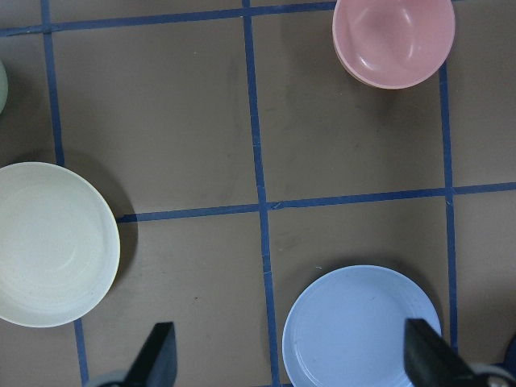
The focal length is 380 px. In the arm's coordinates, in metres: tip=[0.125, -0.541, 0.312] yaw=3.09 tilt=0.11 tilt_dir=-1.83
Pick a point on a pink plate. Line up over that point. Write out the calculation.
Pink plate: pixel (393, 43)
Spot straight below the gripper: (264, 237)
Error right in the image ≈ 0.161 m
Error up in the image ≈ 0.234 m
Image right, in the arm's axes = (cos(yaw), sin(yaw)) = (cos(3.09), sin(3.09)) = (-0.999, 0.052)
Image up, in the arm's axes = (-sin(yaw), cos(yaw)) = (-0.052, -0.999)
Move = error right * image right + error up * image up = 0.161 * (-0.999, 0.052) + 0.234 * (-0.052, -0.999) = (-0.173, -0.225) m
Target = tip + move = (0.125, -0.541) + (-0.173, -0.225) = (-0.048, -0.766) m
Distance to move = sqrt((-0.173)^2 + (-0.225)^2) = 0.284 m
Already lined up (within 0.02 m)? 0.284 >= 0.02, so no
